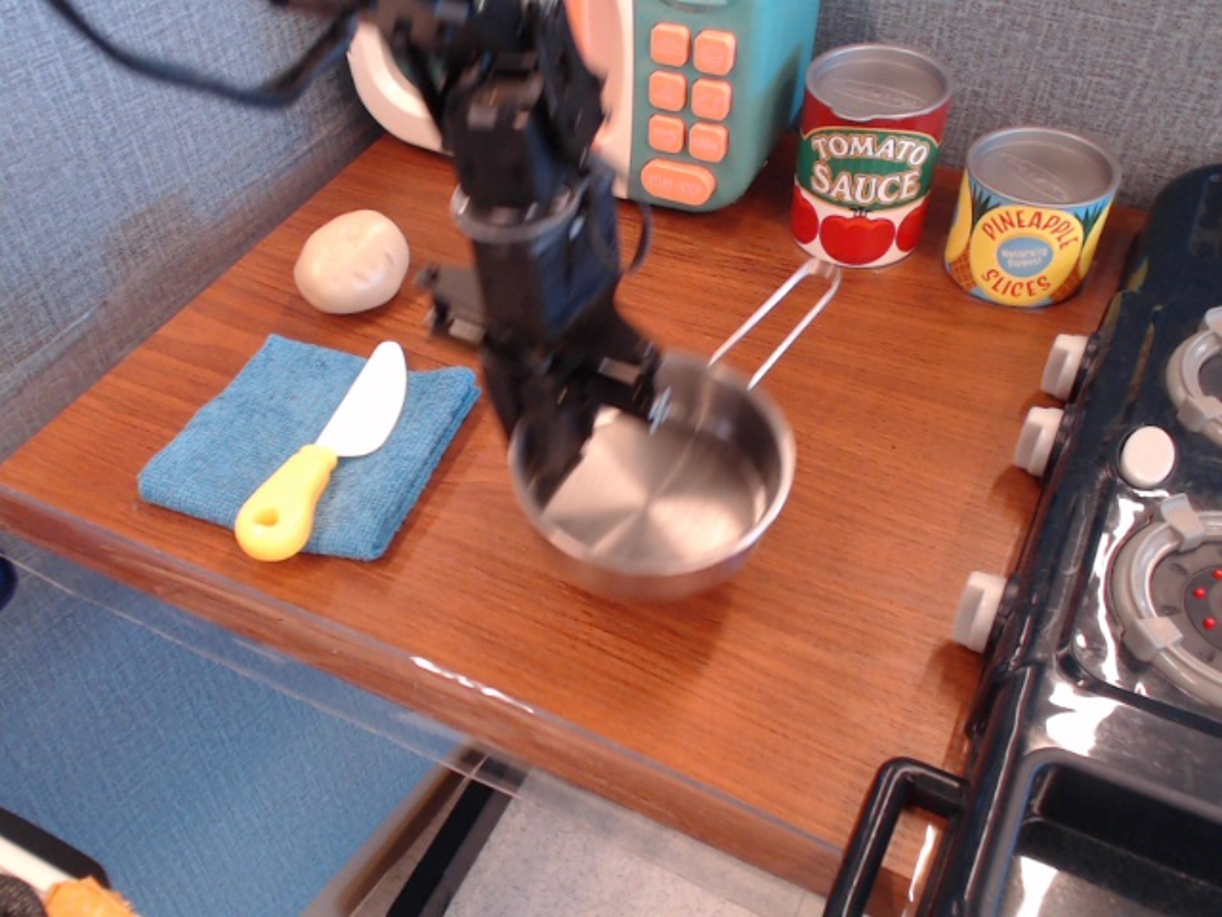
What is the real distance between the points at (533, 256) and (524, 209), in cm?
1.6
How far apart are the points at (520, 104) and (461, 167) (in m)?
0.028
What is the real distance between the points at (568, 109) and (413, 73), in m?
0.045
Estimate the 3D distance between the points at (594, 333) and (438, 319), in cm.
7.3
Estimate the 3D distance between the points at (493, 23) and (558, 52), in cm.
3.5
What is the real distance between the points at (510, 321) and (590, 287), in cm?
3.0
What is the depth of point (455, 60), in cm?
35.5
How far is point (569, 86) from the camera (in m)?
0.342
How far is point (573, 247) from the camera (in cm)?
37.7
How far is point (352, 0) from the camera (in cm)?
24.9
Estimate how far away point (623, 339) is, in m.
0.380
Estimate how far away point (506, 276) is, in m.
0.375
